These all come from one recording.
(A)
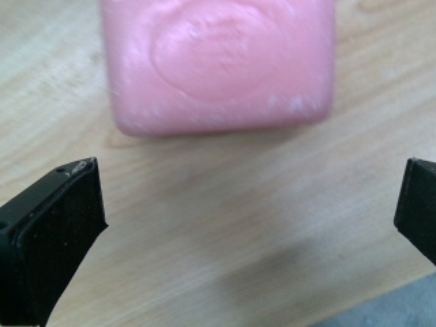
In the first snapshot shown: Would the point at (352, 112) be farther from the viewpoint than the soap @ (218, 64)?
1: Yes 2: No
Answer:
1
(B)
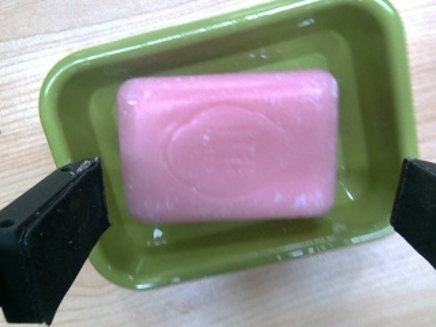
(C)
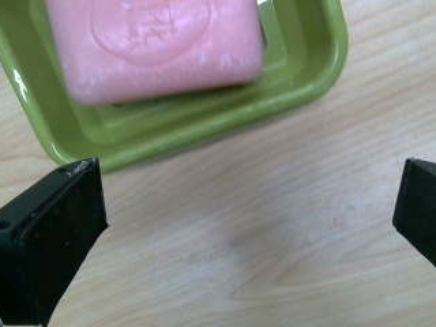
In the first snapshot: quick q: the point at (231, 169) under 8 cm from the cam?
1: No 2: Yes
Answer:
1
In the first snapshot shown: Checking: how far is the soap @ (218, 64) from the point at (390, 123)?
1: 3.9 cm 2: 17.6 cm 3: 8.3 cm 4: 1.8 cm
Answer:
3
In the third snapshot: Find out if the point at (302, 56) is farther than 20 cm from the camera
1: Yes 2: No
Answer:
2
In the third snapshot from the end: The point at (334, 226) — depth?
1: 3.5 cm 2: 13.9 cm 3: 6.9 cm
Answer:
2
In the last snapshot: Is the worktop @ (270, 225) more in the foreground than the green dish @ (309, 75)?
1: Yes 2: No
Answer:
2
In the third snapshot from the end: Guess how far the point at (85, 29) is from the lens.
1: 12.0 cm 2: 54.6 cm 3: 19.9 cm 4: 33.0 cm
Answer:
1
